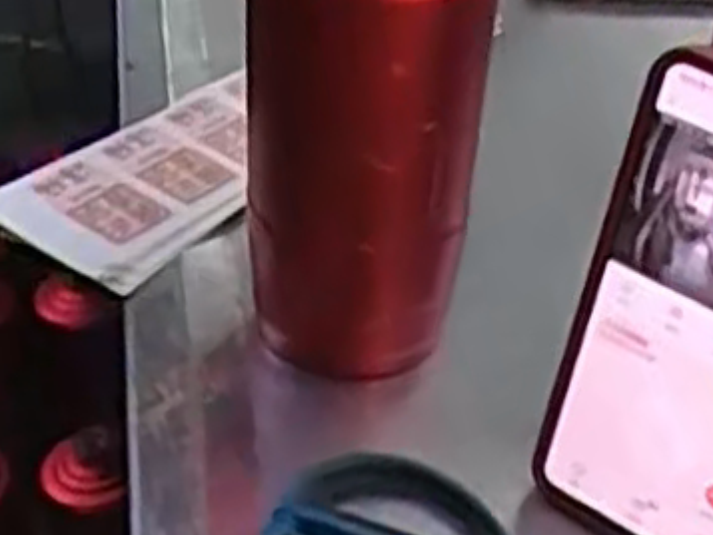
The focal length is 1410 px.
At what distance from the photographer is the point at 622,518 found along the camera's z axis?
0.478 meters

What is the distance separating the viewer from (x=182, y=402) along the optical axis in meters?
0.517

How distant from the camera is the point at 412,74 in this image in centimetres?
46.1

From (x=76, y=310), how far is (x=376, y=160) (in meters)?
0.797

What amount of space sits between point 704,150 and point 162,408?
0.712ft

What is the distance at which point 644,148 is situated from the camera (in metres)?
0.438

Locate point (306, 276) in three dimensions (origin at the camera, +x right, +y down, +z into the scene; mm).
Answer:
(-18, 3, 522)

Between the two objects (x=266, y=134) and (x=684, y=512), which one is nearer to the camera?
(x=684, y=512)

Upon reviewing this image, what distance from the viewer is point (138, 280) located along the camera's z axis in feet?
1.891

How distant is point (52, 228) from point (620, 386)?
240mm

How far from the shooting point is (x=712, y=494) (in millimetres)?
453

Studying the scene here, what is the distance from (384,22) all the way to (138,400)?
0.572 ft

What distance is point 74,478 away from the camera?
106.7cm

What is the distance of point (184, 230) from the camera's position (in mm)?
602

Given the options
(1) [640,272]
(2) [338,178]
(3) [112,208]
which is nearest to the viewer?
(1) [640,272]

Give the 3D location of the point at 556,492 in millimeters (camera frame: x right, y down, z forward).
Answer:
(70, 78, 495)

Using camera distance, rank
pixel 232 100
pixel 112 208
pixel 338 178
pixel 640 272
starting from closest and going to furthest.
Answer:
pixel 640 272, pixel 338 178, pixel 112 208, pixel 232 100

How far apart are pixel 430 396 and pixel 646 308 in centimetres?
13.4

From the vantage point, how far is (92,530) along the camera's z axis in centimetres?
107.6

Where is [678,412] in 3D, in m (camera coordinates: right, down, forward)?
(0.103, 0.047, 0.454)

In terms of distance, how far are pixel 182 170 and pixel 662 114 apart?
0.877ft

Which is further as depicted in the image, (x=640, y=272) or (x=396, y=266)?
(x=396, y=266)

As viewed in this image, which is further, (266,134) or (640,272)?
(266,134)
